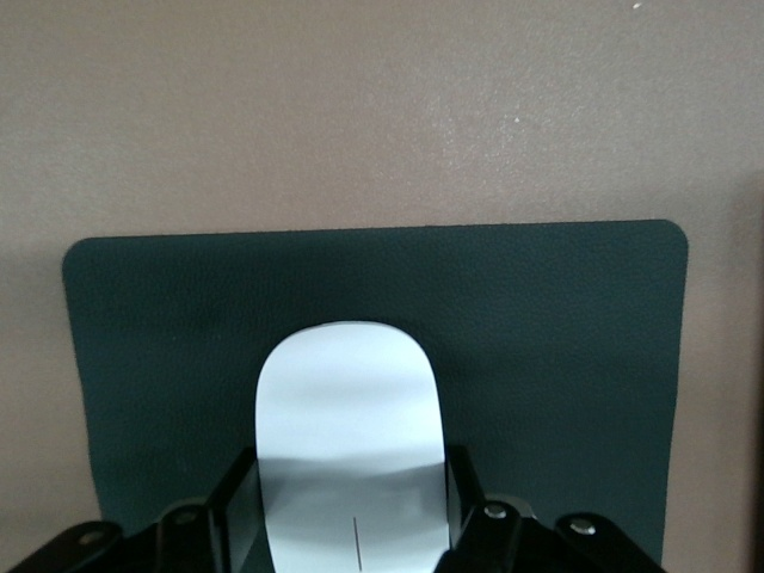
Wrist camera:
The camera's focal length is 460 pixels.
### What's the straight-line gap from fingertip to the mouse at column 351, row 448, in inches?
0.7in.

